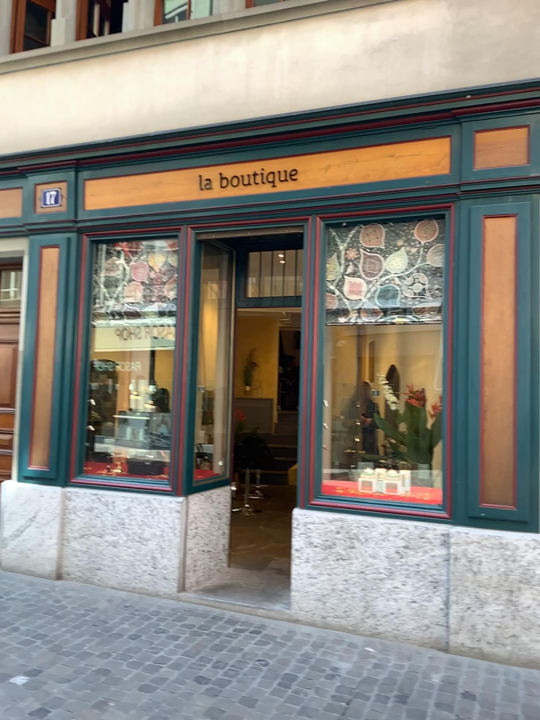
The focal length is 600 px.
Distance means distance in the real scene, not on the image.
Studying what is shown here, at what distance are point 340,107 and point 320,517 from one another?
286 centimetres

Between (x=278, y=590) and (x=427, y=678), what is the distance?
4.67ft

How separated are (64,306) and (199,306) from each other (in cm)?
116

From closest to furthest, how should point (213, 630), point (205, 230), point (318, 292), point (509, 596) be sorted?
point (509, 596) < point (213, 630) < point (318, 292) < point (205, 230)

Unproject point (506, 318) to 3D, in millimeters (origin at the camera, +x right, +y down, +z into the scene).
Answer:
(1477, -252, 3771)

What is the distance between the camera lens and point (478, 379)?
3.83 meters

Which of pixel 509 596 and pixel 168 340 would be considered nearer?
pixel 509 596

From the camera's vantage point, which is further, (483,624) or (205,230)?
(205,230)

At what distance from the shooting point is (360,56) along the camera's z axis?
14.0ft

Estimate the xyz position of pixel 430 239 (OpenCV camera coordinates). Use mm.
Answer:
(1098, -820, 4141)

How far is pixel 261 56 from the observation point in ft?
14.9

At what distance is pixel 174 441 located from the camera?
469 cm

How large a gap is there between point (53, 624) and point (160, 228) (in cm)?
296

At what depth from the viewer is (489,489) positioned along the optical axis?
148 inches

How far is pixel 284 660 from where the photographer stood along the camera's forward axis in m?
3.51

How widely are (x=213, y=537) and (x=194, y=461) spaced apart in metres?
0.62

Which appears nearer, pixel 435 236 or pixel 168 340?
pixel 435 236

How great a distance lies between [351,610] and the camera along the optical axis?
13.1 feet

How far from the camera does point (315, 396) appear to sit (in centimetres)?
425

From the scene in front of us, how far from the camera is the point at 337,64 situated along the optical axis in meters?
4.33

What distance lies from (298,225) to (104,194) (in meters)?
1.68

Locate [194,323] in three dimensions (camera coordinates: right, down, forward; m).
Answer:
(-0.61, -0.27, 4.73)

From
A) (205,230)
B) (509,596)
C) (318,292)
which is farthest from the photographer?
(205,230)
